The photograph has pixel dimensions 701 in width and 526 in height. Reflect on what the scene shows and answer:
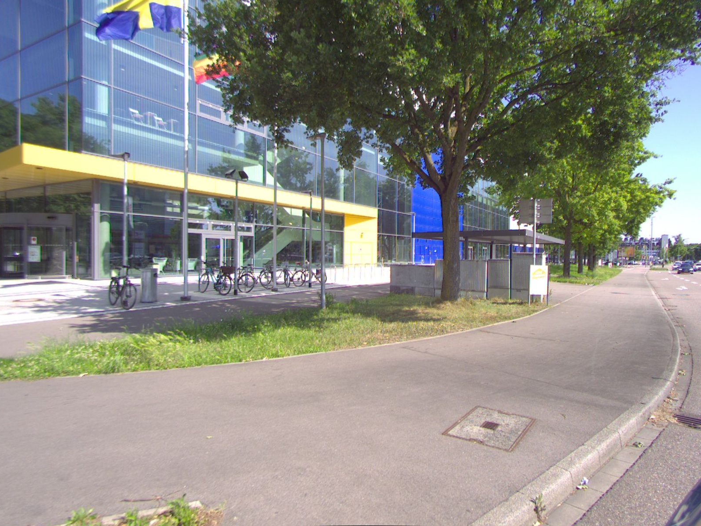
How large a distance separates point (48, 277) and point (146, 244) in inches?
691

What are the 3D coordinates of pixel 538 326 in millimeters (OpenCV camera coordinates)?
(3752, 1219, 8535)

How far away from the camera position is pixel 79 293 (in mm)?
15177

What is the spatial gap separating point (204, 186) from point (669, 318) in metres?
20.9

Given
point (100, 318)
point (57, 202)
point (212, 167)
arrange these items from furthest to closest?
point (57, 202) > point (212, 167) > point (100, 318)

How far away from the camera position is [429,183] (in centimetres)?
1197

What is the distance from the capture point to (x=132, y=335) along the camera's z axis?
7.44 meters

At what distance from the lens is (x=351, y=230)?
3685 cm

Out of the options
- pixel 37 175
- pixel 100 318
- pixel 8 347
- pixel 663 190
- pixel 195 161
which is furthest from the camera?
pixel 663 190

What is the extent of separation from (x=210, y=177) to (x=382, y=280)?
10.7 m

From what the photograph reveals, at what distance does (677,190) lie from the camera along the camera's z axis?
95.1 feet

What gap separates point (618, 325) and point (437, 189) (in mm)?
5372

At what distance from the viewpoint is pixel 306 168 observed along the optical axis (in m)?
45.7

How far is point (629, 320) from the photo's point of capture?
1017cm

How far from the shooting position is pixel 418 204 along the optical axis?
46.3m

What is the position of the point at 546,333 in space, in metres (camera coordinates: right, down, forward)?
(3.59, 1.23, 7.79)

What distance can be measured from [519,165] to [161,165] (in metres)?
16.9

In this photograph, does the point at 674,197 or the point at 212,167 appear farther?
the point at 212,167

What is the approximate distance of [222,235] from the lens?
84.4 ft

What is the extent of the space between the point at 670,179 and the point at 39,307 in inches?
1358

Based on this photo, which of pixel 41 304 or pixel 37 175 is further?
pixel 37 175

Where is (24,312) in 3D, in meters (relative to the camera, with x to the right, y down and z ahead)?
(-7.95, 1.15, 11.03)
